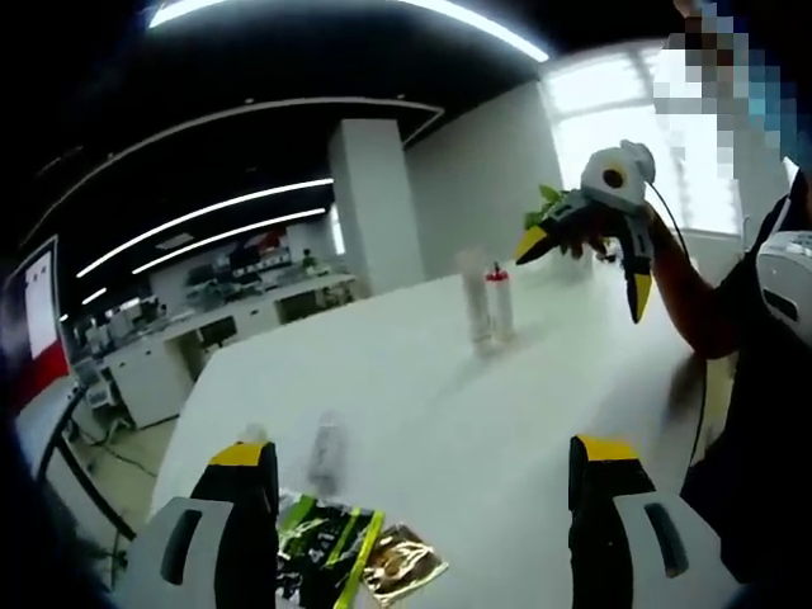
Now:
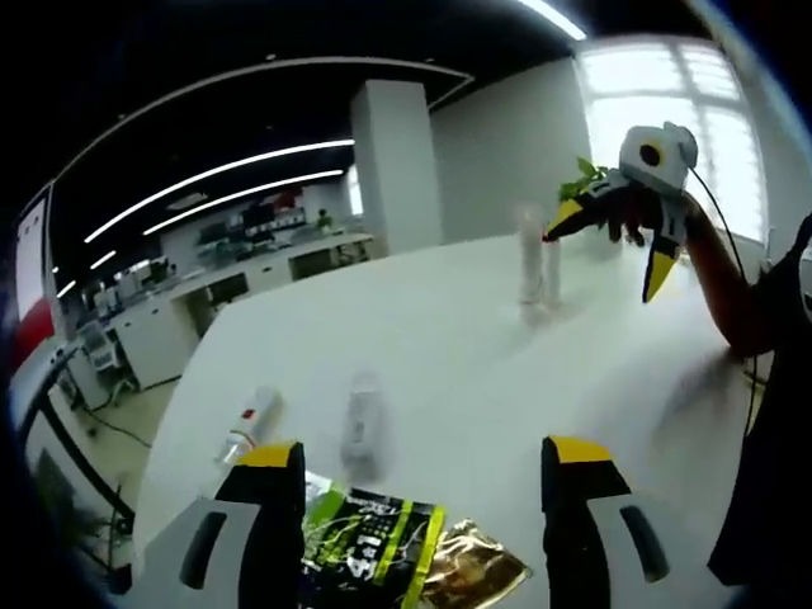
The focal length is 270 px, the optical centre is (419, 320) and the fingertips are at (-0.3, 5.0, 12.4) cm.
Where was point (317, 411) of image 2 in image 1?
[295, 442]
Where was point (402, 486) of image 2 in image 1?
[358, 501]
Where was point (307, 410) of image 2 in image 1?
[287, 442]
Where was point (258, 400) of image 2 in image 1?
[247, 434]
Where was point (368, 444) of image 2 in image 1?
[329, 466]
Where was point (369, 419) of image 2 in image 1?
[330, 447]
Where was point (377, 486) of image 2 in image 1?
[336, 498]
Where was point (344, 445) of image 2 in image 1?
[311, 467]
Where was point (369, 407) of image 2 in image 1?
[330, 438]
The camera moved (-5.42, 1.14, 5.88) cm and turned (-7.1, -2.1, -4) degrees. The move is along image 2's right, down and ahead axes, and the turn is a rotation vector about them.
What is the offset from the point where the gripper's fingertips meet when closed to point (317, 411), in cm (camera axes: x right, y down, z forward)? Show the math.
Match in image 1: (295, 442)
Lens distortion: too large to triangulate
Depth ≈ 28.0 cm
Right of the camera ≈ -11.6 cm
Down from the camera ≈ 10.4 cm
From the fingertips = (right, down, depth) - fingertips = (-11.6, 10.4, 28.0) - (-0.3, 5.0, 12.4) = (-11.3, 5.4, 15.6) cm
Between the fingers? no
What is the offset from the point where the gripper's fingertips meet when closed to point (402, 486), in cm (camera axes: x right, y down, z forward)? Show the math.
Match in image 1: (358, 501)
Lens distortion: too large to triangulate
Depth ≈ 18.6 cm
Right of the camera ≈ -1.3 cm
Down from the camera ≈ 13.3 cm
From the fingertips = (right, down, depth) - fingertips = (-1.3, 13.3, 18.6) - (-0.3, 5.0, 12.4) = (-1.0, 8.3, 6.2) cm
Between the fingers? no
